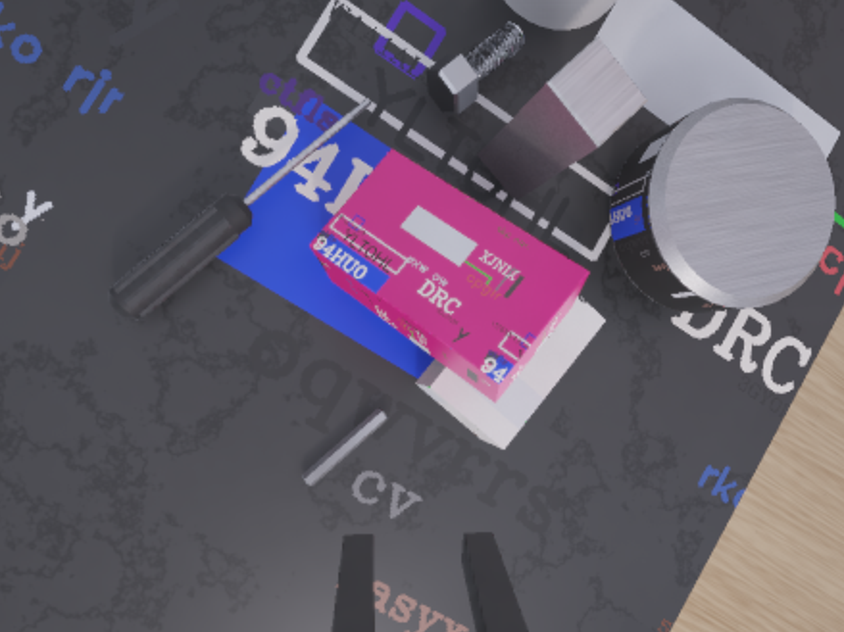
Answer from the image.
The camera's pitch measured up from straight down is 15 deg.
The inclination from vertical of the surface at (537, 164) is 0 deg.
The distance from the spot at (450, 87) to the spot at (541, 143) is 4.6cm.
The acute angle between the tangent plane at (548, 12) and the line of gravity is 0 deg.
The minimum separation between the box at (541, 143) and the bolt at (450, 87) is 1.6cm.
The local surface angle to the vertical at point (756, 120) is 90 deg.
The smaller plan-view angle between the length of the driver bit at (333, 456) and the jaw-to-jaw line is 40 deg.
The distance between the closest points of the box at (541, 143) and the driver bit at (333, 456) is 10.8cm.
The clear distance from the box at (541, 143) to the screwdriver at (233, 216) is 4.9cm.
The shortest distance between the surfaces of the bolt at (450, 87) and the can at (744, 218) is 6.6cm.
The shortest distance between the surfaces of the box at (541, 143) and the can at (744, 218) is 2.8cm.
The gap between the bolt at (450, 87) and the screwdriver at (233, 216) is 2.6cm.
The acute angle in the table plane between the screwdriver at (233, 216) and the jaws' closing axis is 41 deg.
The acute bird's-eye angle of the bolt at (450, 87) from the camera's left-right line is 40 deg.
